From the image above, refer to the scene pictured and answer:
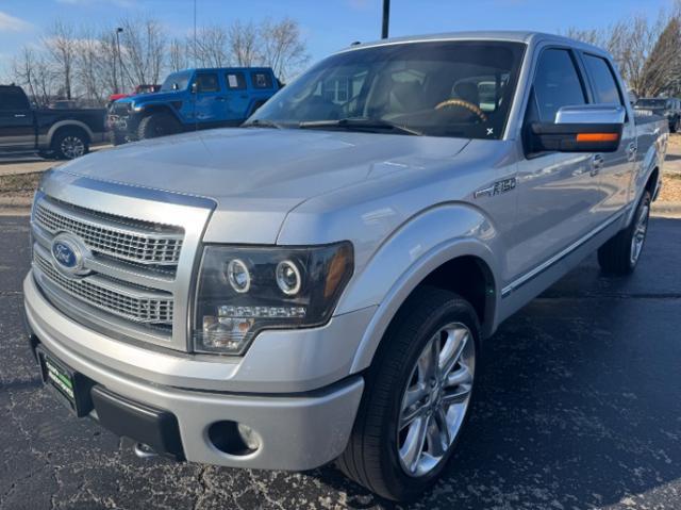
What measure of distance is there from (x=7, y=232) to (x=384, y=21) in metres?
8.03

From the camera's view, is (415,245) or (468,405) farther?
(468,405)

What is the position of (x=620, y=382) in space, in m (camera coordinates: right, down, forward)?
(1.62, 0.74, 3.22)

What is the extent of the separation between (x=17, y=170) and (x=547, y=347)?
39.2 feet

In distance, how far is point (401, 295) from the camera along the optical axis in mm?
1869

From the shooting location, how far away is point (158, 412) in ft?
5.65

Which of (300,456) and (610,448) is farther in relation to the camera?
(610,448)

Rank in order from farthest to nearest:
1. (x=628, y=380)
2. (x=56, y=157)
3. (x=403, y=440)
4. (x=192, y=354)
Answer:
(x=56, y=157), (x=628, y=380), (x=403, y=440), (x=192, y=354)

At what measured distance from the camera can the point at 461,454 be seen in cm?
254

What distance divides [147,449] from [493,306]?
1596 mm

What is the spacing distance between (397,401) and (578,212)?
2126mm

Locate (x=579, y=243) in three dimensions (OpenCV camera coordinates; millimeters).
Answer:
(1560, -76, 3648)

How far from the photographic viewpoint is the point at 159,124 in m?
14.7

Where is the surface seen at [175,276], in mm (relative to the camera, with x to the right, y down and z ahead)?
(-501, 64, 1691)

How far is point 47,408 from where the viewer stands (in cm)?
291

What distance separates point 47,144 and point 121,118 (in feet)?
6.55

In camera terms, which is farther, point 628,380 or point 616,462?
point 628,380

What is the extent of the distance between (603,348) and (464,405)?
169 centimetres

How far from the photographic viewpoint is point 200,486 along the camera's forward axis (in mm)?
2348

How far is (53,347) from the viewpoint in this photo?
2.07 m

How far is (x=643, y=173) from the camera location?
4.88 metres

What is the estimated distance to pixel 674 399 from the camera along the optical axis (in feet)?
9.95

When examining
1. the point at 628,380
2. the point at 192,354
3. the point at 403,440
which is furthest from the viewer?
the point at 628,380
